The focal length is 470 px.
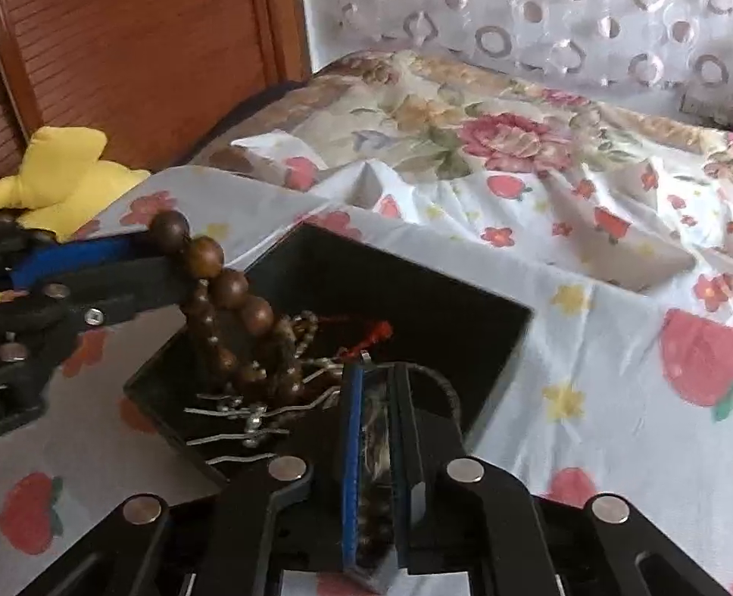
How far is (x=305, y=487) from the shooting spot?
3.07 inches

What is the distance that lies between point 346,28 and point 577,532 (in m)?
2.255

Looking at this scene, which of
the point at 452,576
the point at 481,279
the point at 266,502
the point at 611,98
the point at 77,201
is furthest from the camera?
the point at 611,98

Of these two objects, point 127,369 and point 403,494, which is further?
point 127,369

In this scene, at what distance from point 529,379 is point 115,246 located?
0.199 m

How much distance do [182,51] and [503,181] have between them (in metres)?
0.750

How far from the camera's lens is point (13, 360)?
0.082 metres

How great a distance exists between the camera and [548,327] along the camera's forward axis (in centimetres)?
25.0

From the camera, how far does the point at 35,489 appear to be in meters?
0.196

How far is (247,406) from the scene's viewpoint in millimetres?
201

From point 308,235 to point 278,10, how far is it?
1.145 metres

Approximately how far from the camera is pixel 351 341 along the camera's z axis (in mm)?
249

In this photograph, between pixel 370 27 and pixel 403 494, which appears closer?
pixel 403 494

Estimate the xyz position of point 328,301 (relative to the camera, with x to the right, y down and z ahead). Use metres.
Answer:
(-0.021, 0.002, 0.254)

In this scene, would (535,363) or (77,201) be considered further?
(77,201)

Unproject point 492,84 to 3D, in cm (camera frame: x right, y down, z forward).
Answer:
(33.7, -56.6, 112.2)

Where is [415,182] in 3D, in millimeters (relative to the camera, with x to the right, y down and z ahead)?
(89, -211, 831)

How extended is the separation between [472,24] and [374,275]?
187.1 centimetres

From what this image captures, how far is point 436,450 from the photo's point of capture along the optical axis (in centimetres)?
8.9

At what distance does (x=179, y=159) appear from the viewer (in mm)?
988

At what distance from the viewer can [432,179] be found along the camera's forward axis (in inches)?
32.97

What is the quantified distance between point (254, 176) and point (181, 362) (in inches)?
23.07

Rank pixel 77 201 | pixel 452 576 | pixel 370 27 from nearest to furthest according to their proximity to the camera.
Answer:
pixel 452 576
pixel 77 201
pixel 370 27
